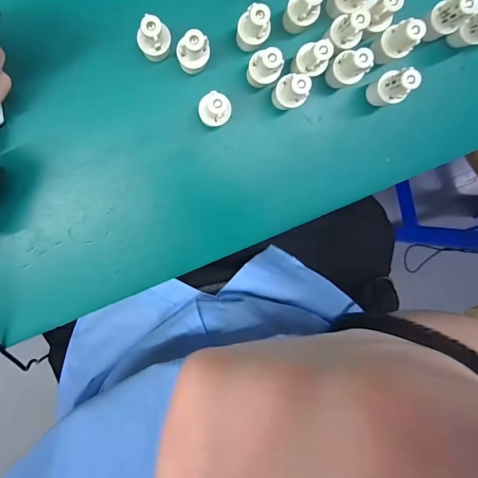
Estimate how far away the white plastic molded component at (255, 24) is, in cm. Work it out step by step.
Edges: (253, 3), (253, 51)
Real span ≈ 3.5 cm
Span in the image = 51 - 3 = 48 px
Focal length ≈ 340 px
Distance = focal length · real span / span in the image = 340 · 3.5 / 48 = 24.8 cm
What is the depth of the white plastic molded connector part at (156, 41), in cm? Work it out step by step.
Edges: (153, 15), (153, 62)
Real span ≈ 3.4 cm
Span in the image = 62 - 15 = 47 px
Distance = focal length · real span / span in the image = 340 · 3.4 / 47 = 24.6 cm
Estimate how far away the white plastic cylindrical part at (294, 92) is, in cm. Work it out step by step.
Edges: (272, 92), (310, 92)
Real span ≈ 2.8 cm
Span in the image = 310 - 272 = 38 px
Distance = focal length · real span / span in the image = 340 · 2.8 / 38 = 25.1 cm
